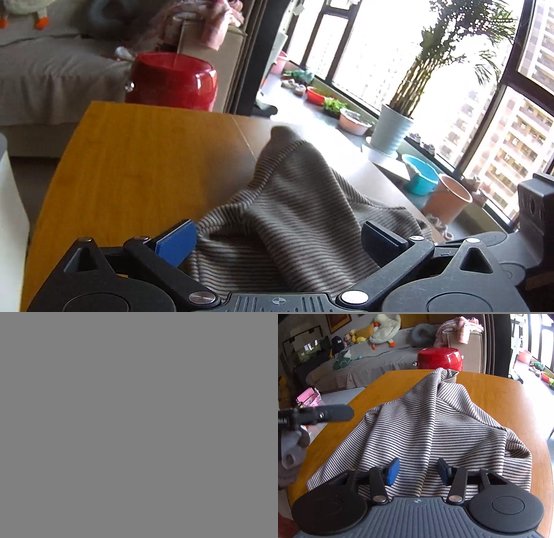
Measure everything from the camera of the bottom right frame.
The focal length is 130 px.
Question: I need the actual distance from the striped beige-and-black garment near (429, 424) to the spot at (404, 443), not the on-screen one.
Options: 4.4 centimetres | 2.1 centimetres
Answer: 4.4 centimetres

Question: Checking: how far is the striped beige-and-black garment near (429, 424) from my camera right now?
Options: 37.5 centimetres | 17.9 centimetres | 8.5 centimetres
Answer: 17.9 centimetres

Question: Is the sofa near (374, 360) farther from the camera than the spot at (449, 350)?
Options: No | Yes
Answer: Yes

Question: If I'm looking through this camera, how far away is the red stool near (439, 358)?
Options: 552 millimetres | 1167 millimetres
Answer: 552 millimetres

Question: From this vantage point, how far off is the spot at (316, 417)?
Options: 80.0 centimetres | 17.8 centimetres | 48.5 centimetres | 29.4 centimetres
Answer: 17.8 centimetres

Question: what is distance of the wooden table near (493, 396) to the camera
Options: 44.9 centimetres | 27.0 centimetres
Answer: 27.0 centimetres

